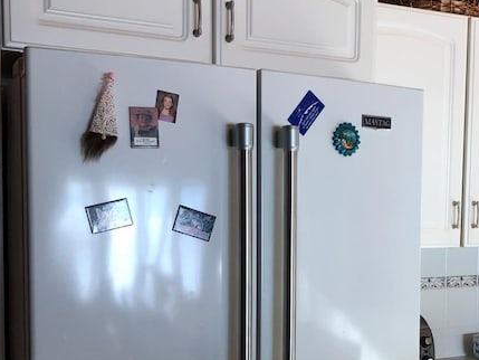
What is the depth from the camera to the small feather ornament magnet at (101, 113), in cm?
146.1
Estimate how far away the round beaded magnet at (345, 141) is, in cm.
172.3
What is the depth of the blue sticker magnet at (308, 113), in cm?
166.8
